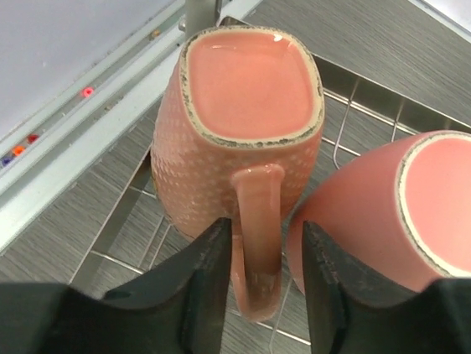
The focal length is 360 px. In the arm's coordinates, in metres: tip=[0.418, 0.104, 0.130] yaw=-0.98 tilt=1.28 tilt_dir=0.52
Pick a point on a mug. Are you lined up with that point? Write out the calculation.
Mug: pixel (241, 110)
Where the gripper would land if it went straight down: (263, 216)
Gap right in the image ~ -0.017 m
Gap up in the image ~ 0.022 m
Image right, in the arm's axes = (cos(yaw), sin(yaw)) = (cos(-0.98), sin(-0.98)) = (0.557, -0.830)
Image up, in the arm's axes = (-sin(yaw), cos(yaw)) = (0.830, 0.557)
Move = gap right * image right + gap up * image up = -0.017 * (0.557, -0.830) + 0.022 * (0.830, 0.557) = (0.009, 0.026) m
Target = tip + move = (0.418, 0.104) + (0.009, 0.026) = (0.427, 0.130) m
Length of the move = sqrt(0.009**2 + 0.026**2) = 0.028 m
Lined up (within 0.02 m)? 0.028 >= 0.02, so no
